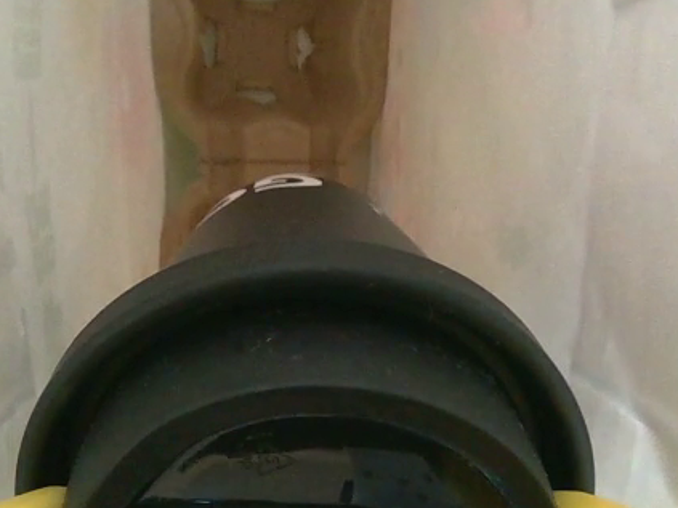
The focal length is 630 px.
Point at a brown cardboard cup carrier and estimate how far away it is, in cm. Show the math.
Pixel: (265, 52)
Edge pixels: (155, 82), (386, 74)
Apparent size = √((386 − 155)² + (82 − 74)²) = 231 px
True size ≈ 10.4 cm
Distance = focal length × true size / apparent size = 630 × 10.4 / 231 = 28.4 cm
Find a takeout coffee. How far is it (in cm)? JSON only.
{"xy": [305, 422], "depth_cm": 7.4}
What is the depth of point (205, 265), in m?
0.083
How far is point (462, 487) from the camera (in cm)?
7.8
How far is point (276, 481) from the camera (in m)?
0.077
